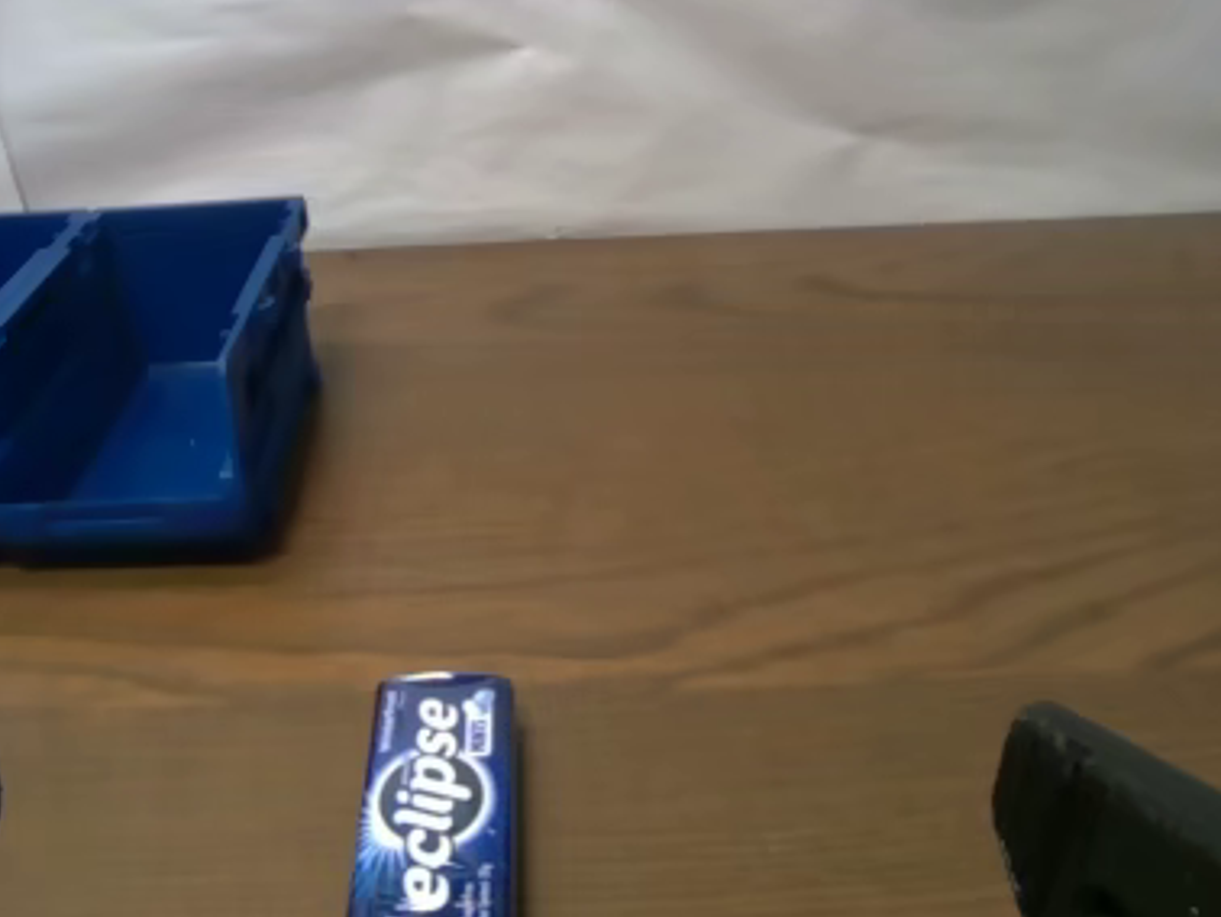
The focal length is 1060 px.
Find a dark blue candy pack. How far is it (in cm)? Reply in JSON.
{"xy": [434, 863], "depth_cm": 24.4}
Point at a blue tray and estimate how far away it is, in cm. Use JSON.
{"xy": [17, 382], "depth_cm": 38.1}
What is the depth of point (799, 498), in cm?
39.7
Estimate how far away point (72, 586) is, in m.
0.376
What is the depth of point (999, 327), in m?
0.502
